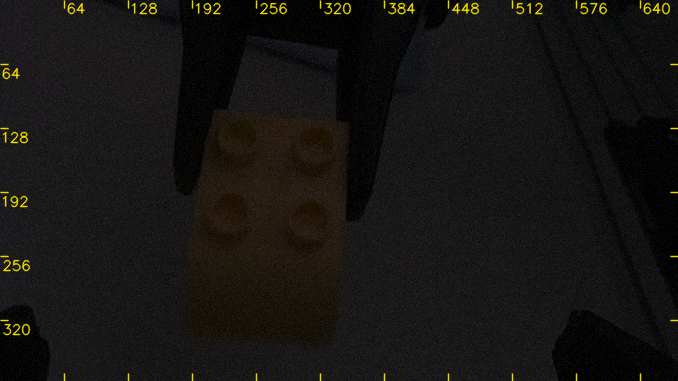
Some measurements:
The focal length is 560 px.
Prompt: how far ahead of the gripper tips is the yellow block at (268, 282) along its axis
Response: 0.7 inches

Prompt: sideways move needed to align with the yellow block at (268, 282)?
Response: left by 0.2 inches

